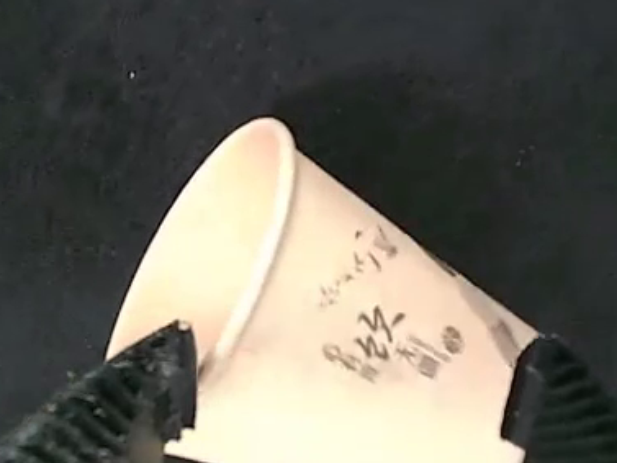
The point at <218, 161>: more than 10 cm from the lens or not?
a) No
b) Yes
b
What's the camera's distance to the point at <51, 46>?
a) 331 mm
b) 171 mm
b
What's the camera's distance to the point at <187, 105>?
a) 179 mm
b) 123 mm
a
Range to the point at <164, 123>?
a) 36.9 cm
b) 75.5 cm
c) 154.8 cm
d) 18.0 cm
d
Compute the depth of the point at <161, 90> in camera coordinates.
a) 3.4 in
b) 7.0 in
b
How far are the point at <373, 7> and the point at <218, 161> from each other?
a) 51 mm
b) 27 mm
a
